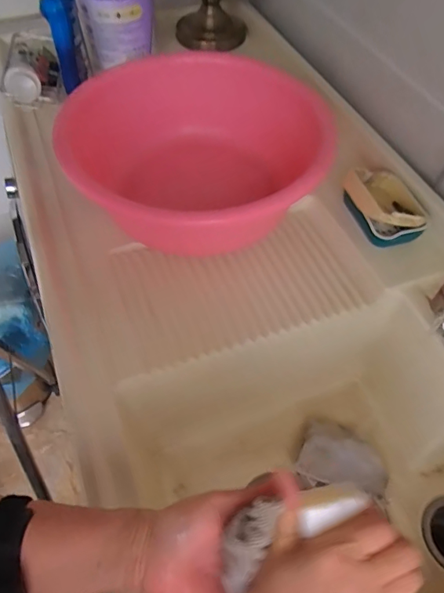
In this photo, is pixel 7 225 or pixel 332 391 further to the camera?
pixel 7 225

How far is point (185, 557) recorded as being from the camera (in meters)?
0.336

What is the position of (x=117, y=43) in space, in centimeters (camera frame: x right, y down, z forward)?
(-21.7, -52.6, 93.0)

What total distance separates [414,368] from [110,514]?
550 millimetres

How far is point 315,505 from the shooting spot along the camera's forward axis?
1.040 feet

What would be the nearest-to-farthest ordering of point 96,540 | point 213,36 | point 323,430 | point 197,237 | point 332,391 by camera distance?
point 96,540, point 197,237, point 323,430, point 332,391, point 213,36

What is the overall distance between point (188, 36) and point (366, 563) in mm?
1144

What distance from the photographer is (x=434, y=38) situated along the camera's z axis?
1.228 meters

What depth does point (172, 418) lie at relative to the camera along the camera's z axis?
2.418 feet

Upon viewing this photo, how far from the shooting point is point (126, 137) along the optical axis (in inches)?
29.12

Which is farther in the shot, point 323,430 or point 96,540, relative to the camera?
point 323,430

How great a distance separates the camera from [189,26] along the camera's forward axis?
3.534ft

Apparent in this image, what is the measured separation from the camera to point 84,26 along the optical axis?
93.8 cm

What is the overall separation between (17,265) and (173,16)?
30.36 inches

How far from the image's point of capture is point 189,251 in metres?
0.619

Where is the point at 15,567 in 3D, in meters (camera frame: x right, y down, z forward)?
(-0.148, 0.194, 0.319)

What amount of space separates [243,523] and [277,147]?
62.8 cm

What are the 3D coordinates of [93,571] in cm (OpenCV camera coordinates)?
(-9.5, 20.4, 33.0)

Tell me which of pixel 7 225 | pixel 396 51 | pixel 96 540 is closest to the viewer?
pixel 96 540

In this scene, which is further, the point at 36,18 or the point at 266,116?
the point at 36,18

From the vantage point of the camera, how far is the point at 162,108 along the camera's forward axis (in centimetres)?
75.9

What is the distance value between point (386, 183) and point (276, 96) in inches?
9.32

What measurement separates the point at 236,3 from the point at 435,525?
1.203 m
